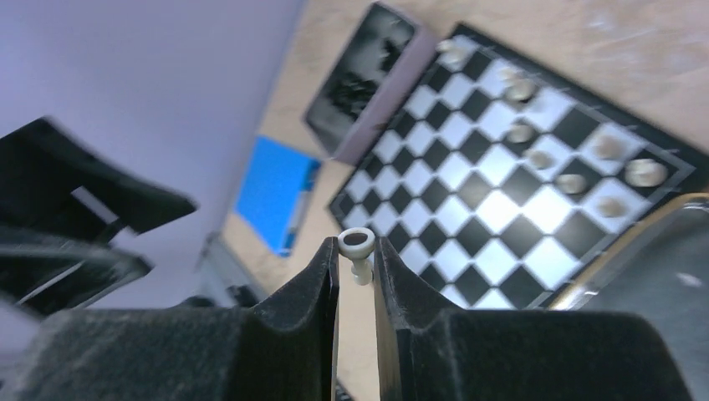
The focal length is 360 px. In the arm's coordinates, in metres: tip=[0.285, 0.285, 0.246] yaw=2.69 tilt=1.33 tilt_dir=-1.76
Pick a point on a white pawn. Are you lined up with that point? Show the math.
White pawn: pixel (355, 238)
Spot straight below the gripper: (551, 282)
Error right in the picture: about 0.004 m
Error up in the picture: about 0.002 m
Picture right, in the arm's axes = (cos(yaw), sin(yaw)) = (cos(2.69), sin(2.69)) = (-0.900, 0.436)
Picture up, in the arm's axes = (-sin(yaw), cos(yaw)) = (-0.436, -0.900)
Move = error right * picture right + error up * picture up = 0.004 * (-0.900, 0.436) + 0.002 * (-0.436, -0.900) = (-0.004, 0.000) m
Goal = tip + move = (0.285, 0.285) + (-0.004, 0.000) = (0.281, 0.285) m
Length of the move = sqrt((-0.004)^2 + 0.000^2) = 0.004 m
Lined up (within 0.02 m)? 0.004 < 0.02, so yes
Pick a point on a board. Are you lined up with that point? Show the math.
Board: pixel (498, 237)
Spot straight below the gripper: (551, 282)
Error right in the picture: about -0.038 m
Error up in the picture: about 0.044 m
Picture right, in the arm's axes = (cos(yaw), sin(yaw)) = (cos(2.69), sin(2.69)) = (-0.900, 0.436)
Picture up, in the arm's axes = (-sin(yaw), cos(yaw)) = (-0.436, -0.900)
Move = error right * picture right + error up * picture up = -0.038 * (-0.900, 0.436) + 0.044 * (-0.436, -0.900) = (0.015, -0.056) m
Goal = tip + move = (0.285, 0.285) + (0.015, -0.056) = (0.300, 0.229) m
Length of the move = sqrt(0.015^2 + (-0.056)^2) = 0.058 m
Lined up (within 0.02 m)? 0.058 >= 0.02, so no
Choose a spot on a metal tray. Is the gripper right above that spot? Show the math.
Metal tray: pixel (645, 280)
Spot straight below the gripper: (551, 282)
Error right in the picture: about 0.060 m
Error up in the picture: about -0.002 m
Picture right, in the arm's axes = (cos(yaw), sin(yaw)) = (cos(2.69), sin(2.69)) = (-0.900, 0.436)
Picture up, in the arm's axes = (-sin(yaw), cos(yaw)) = (-0.436, -0.900)
Move = error right * picture right + error up * picture up = 0.060 * (-0.900, 0.436) + (-0.002) * (-0.436, -0.900) = (-0.053, 0.028) m
Goal = tip + move = (0.285, 0.285) + (-0.053, 0.028) = (0.232, 0.313) m
Length of the move = sqrt((-0.053)^2 + 0.028^2) = 0.060 m
Lined up (within 0.02 m)? 0.060 >= 0.02, so no
